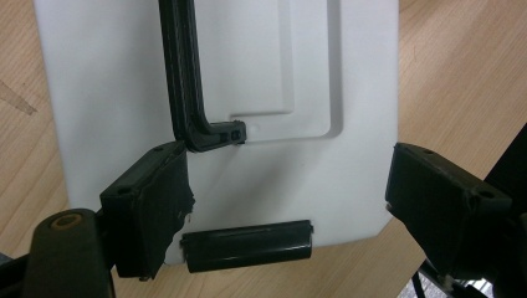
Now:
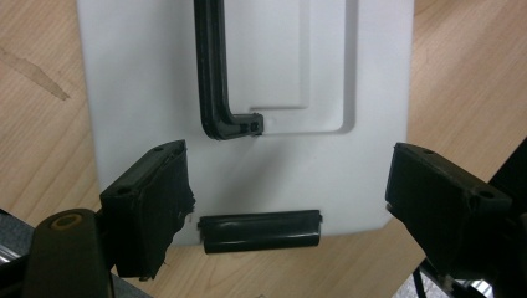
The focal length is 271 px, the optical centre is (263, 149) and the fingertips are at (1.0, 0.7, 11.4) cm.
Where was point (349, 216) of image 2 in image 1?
[342, 225]
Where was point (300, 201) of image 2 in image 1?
[289, 212]
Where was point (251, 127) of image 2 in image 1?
[231, 136]
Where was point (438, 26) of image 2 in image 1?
[424, 23]
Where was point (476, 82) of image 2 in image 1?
[466, 78]
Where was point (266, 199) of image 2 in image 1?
[254, 211]
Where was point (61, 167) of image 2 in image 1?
[30, 186]
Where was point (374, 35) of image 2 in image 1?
[359, 33]
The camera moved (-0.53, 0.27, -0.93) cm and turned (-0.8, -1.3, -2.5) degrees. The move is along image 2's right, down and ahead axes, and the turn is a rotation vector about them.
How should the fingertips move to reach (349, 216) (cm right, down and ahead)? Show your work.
Match in image 1: (342, 225)
Lens distortion: small
Corrected for the turn = (342, 225) rotated by (0.8, 1.3, 2.5) degrees = (345, 225)
Shift in y = 225 - 216 = 9 px, too small to triangulate
Depth by eye: about 16.0 cm
Right of the camera = (x - centre x) * depth / focal length = (349 - 263) * 16.0 / 271 = 5.1 cm
Down from the camera = (y - centre y) * depth / focal length = (216 - 149) * 16.0 / 271 = 4.0 cm
From the fingertips = (right, down, depth) - fingertips = (5.1, 4.0, 16.0) - (1.0, 0.7, 11.4) = (4.1, 3.3, 4.6) cm
Is that point where the fingertips would close? no
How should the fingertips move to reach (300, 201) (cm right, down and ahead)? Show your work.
Match in image 1: (289, 212)
Lens distortion: small
Corrected for the turn = (289, 212) rotated by (0.8, 1.3, 2.5) degrees = (292, 209)
Shift in x = 292 - 300 = -8 px, too small to triangulate
Depth by eye: about 15.7 cm
Right of the camera = (x - centre x) * depth / focal length = (300 - 263) * 15.7 / 271 = 2.1 cm
Down from the camera = (y - centre y) * depth / focal length = (201 - 149) * 15.7 / 271 = 3.0 cm
From the fingertips = (right, down, depth) - fingertips = (2.1, 3.0, 15.7) - (1.0, 0.7, 11.4) = (1.1, 2.3, 4.3) cm
Is that point where the fingertips would close? no
